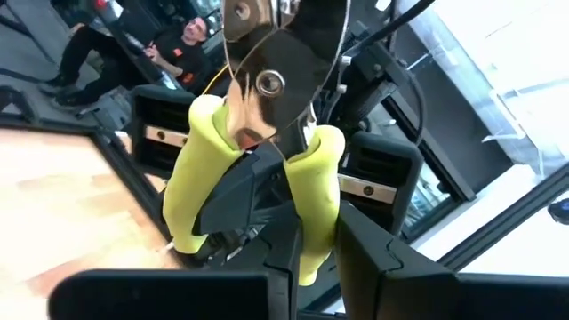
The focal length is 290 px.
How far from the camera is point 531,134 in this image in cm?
295.4

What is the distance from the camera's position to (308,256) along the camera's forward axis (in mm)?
96

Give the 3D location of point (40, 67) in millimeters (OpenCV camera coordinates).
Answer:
(-2079, -808, 2399)

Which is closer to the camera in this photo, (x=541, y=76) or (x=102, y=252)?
(x=102, y=252)

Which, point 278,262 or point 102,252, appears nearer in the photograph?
point 278,262

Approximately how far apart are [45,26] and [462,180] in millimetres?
4860

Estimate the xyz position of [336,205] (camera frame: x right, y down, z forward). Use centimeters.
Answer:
(1.6, 1.4, 9.5)

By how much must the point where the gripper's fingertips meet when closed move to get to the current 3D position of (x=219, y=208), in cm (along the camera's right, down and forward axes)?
(-3.9, 0.0, 1.2)

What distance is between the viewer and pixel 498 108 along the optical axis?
306.3 cm

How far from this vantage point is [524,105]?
289.9cm

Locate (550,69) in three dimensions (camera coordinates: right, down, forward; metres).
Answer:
(2.367, -0.837, 2.561)

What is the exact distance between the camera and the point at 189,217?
0.112 m

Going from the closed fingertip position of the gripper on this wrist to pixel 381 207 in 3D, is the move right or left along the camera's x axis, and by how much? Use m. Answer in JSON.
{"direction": "right", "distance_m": 0.046}

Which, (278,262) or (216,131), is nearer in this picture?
(278,262)

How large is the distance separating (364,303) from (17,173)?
1.815 feet

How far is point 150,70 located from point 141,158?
196.6 centimetres

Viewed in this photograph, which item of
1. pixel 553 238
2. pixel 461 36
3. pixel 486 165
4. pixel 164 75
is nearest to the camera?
pixel 164 75

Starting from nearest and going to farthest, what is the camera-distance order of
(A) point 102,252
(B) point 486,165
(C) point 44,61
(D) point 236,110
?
(D) point 236,110, (A) point 102,252, (C) point 44,61, (B) point 486,165

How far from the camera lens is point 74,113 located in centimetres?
235.3

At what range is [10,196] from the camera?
39.1cm

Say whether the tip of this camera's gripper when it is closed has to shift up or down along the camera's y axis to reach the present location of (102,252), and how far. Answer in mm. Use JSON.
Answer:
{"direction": "down", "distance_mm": 128}

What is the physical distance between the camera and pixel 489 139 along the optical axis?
3.362m

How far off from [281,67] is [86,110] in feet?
9.568

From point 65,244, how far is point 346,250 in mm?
487

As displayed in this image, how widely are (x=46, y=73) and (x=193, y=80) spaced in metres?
1.193

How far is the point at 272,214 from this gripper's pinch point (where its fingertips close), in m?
0.059

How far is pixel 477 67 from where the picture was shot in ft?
9.926
